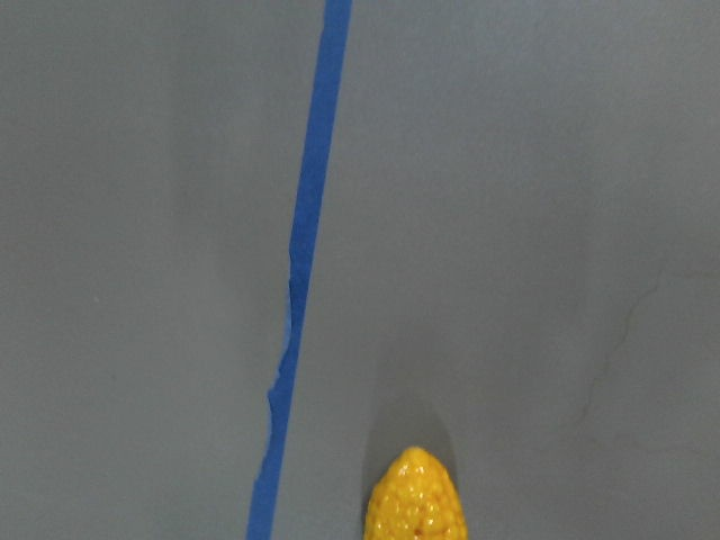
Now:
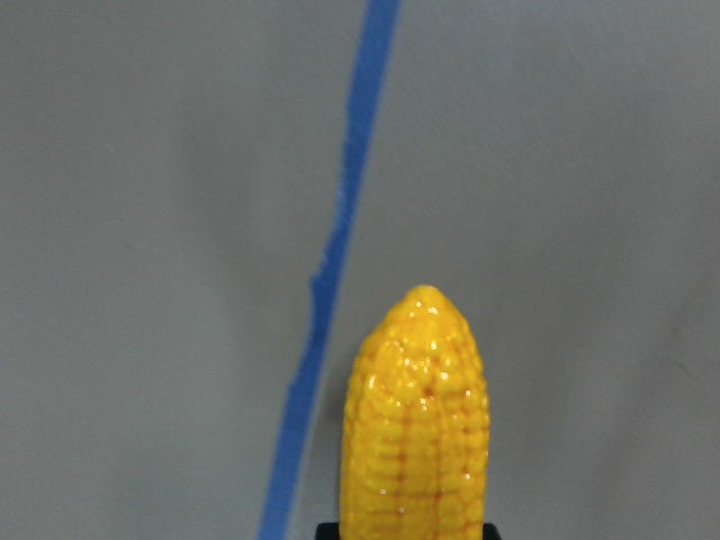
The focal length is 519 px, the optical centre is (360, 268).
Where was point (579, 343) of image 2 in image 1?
[501, 432]
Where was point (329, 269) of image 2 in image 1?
[282, 383]
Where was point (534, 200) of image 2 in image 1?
[449, 314]
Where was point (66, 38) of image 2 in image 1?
[55, 210]
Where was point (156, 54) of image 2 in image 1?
[128, 218]
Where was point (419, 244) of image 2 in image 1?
[356, 357]
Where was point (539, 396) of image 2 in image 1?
[471, 480]
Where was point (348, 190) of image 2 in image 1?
[292, 316]
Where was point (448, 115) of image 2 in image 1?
[370, 250]
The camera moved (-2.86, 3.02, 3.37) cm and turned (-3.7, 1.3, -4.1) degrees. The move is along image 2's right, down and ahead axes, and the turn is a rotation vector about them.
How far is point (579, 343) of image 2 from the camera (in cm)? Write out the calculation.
Match in image 1: (501, 432)
Lens distortion: small
Corrected for the turn = (501, 432) rotated by (3.7, -1.3, 4.1) degrees = (475, 404)
Disparity in x = 475 − 579 = -104 px
Pixels from centre = 475 − 360 = 115 px
Depth = (focal length × move right − pixels from centre × move ahead) ÷ disparity = (519 × (-2.86) − 115 × 3.37) ÷ (-104) = (-1484.34 − 387.55) ÷ (-104) = -1871.89 ÷ (-104) = 18.0 cm
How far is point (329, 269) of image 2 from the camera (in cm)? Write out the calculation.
Match in image 1: (282, 383)
Lens distortion: small
Corrected for the turn = (282, 383) rotated by (3.7, -1.3, 4.1) degrees = (264, 342)
Disparity in y = 342 − 269 = 73 px
Pixels from centre = 342 − 268 = 74 px
Depth = (focal length × move down − pixels from centre × move ahead) ÷ disparity = (519 × 3.02 − 74 × 3.37) ÷ 73 = (1567.38 − 249.38) ÷ 73 = 1318 ÷ 73 = 18.1 cm
